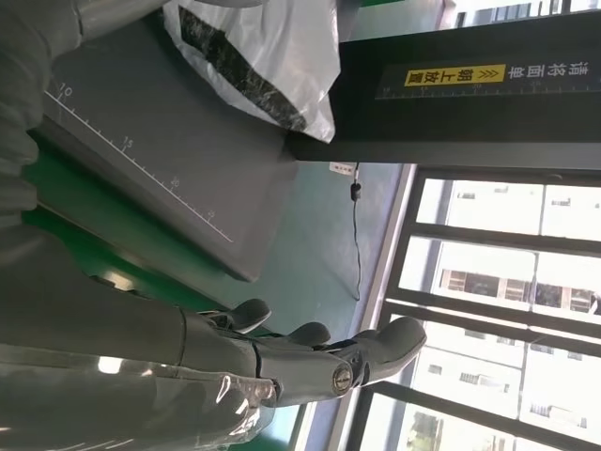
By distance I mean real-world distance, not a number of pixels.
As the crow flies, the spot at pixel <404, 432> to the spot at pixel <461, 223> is 1.56 meters.
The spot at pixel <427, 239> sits 3.13 meters from the camera.
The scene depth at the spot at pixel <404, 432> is 2.63 meters.
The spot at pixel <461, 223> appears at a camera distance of 3.06 meters.
